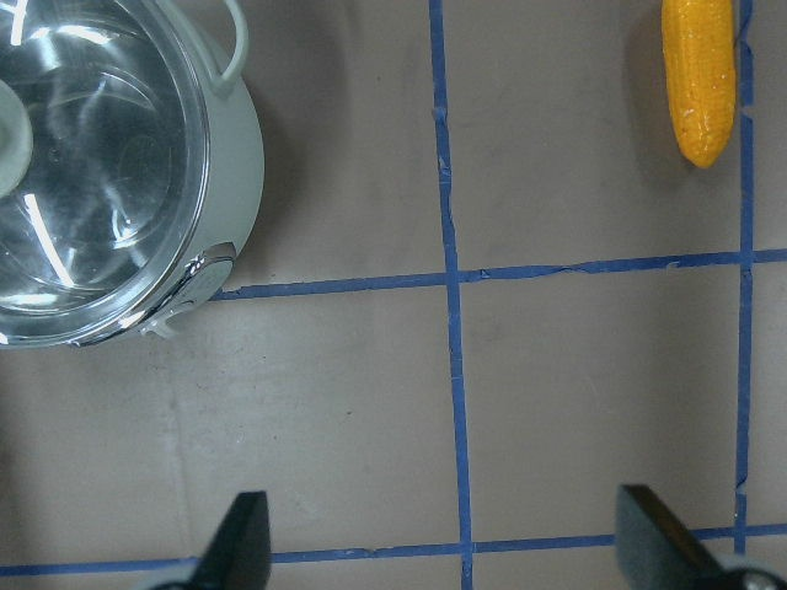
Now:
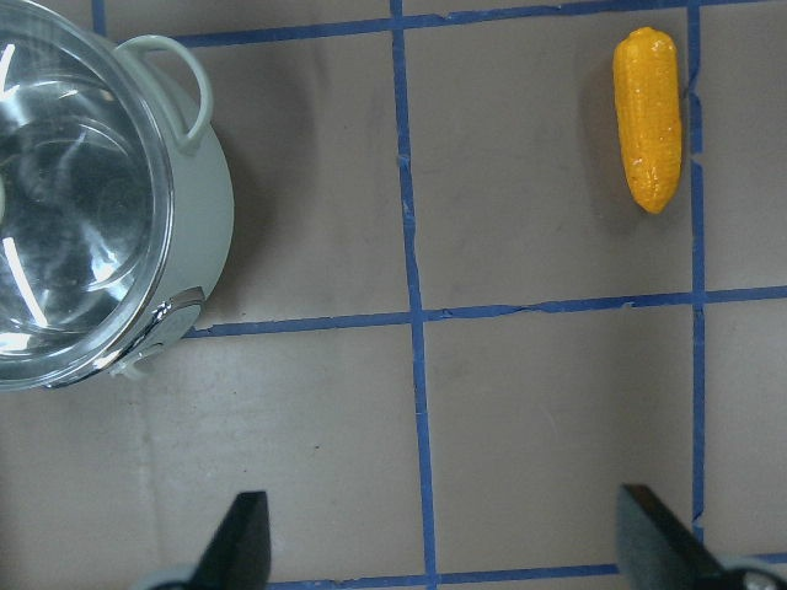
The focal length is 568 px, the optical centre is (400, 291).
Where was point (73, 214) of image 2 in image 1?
[96, 168]
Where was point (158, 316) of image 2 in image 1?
[191, 270]
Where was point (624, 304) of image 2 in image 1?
[668, 264]
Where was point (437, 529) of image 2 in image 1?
[471, 497]
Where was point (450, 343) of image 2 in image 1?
[487, 305]
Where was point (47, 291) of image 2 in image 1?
[72, 250]
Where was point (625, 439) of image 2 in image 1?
[667, 404]
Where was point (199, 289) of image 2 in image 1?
[231, 244]
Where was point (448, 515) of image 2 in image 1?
[483, 483]
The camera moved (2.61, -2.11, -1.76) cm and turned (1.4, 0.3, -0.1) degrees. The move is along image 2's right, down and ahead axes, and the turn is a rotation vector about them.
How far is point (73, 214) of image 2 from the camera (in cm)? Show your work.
In image 1: (96, 168)
Lens distortion: small
Corrected for the turn = (96, 168) rotated by (-1.4, -0.3, 0.1) degrees = (94, 182)
Disparity in y = 182 − 214 = -32 px
Pixels from centre = 182 − 291 = -109 px
Depth = (focal length × move down − pixels from centre × move ahead) ÷ disparity = (568 × (-2.11) − (-109) × (-1.76)) ÷ (-32) = (-1198.48 − 191.84) ÷ (-32) = -1390.32 ÷ (-32) = 43.4 cm
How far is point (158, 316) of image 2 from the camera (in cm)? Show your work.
In image 1: (191, 270)
Lens distortion: small
Corrected for the turn = (191, 270) rotated by (-1.4, -0.3, 0.1) degrees = (188, 283)
Disparity in y = 283 − 316 = -33 px
Pixels from centre = 283 − 291 = -8 px
Depth = (focal length × move down − pixels from centre × move ahead) ÷ disparity = (568 × (-2.11) − (-8) × (-1.76)) ÷ (-33) = (-1198.48 − 14.08) ÷ (-33) = -1212.56 ÷ (-33) = 36.7 cm
